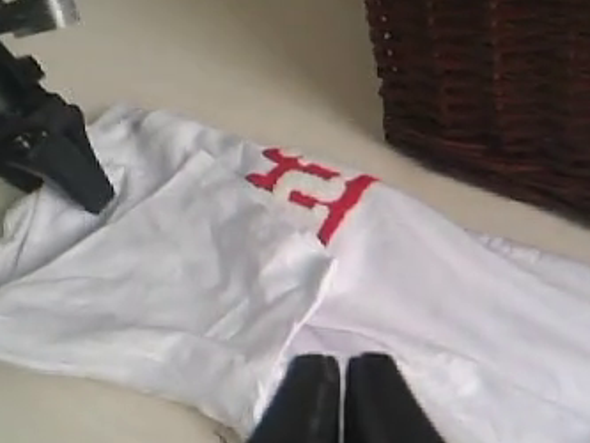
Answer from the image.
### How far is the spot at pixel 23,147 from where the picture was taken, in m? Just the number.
0.580

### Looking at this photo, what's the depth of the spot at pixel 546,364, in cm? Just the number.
50.1

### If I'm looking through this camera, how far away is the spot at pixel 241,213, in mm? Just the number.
585

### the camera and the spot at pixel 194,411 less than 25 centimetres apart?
No.

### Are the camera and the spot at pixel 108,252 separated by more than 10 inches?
Yes.

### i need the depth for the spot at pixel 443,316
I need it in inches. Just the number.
20.9

